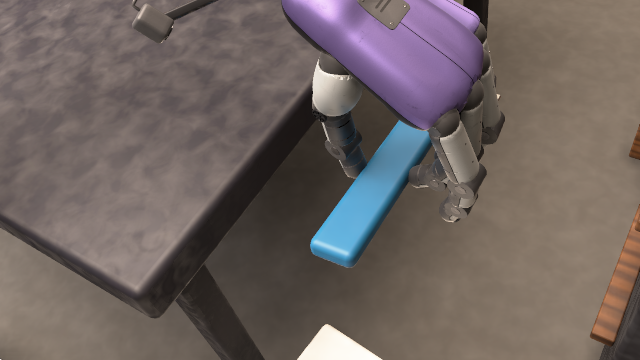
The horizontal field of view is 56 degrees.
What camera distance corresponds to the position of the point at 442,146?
1.669 feet

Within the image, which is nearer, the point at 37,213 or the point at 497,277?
the point at 37,213

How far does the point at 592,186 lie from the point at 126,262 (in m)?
1.358

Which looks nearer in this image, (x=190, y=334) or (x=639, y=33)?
(x=190, y=334)

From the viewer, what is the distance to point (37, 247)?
2.960 ft

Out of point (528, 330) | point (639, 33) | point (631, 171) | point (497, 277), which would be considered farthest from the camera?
point (639, 33)

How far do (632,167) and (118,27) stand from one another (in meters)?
1.414

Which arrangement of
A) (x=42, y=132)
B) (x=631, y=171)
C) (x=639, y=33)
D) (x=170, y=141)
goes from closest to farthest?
(x=170, y=141)
(x=42, y=132)
(x=631, y=171)
(x=639, y=33)

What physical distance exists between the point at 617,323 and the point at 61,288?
149.2 cm

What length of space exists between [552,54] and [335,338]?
1391mm

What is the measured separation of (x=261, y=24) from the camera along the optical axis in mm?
1078

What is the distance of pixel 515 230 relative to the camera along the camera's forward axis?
5.373ft

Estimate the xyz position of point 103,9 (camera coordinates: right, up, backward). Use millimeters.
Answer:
(-437, 344, -1204)

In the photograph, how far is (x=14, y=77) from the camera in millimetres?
1110

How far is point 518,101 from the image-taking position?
192.9cm

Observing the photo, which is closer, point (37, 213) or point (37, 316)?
point (37, 213)

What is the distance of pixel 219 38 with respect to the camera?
42.29 inches

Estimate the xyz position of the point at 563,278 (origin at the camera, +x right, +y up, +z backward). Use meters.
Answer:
(0.623, -0.252, -1.527)

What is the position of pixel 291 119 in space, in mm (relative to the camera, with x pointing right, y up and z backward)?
(-45, 95, -934)

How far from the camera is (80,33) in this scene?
1.164 meters

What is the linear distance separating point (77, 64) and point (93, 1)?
202mm

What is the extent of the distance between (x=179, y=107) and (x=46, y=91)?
0.909 ft

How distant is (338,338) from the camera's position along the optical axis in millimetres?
1127
